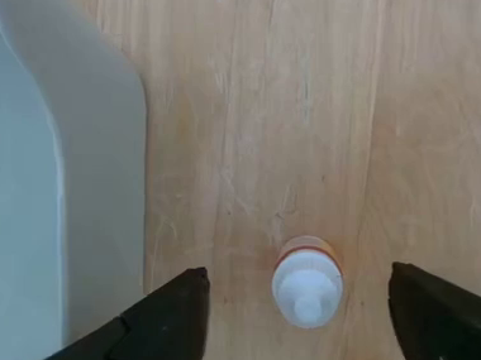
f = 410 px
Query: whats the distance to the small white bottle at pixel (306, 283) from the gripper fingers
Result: 1.2 centimeters
